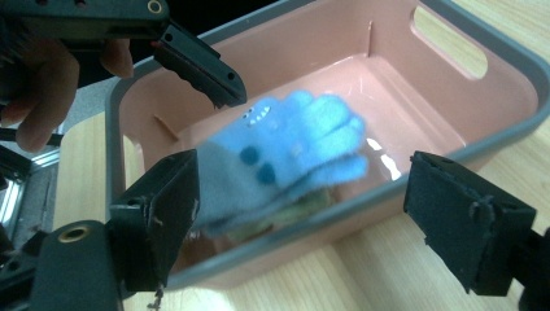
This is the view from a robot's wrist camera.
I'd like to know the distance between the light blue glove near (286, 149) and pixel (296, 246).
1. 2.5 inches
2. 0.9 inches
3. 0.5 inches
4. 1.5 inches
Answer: 1
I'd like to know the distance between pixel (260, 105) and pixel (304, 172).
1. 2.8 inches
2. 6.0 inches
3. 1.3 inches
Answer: 1
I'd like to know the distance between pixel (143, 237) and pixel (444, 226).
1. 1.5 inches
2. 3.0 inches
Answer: 2
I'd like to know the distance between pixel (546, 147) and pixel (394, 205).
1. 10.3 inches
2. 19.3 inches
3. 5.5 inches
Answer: 3
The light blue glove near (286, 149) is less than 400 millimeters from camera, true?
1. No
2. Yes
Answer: 2
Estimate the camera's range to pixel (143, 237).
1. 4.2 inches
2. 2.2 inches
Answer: 2
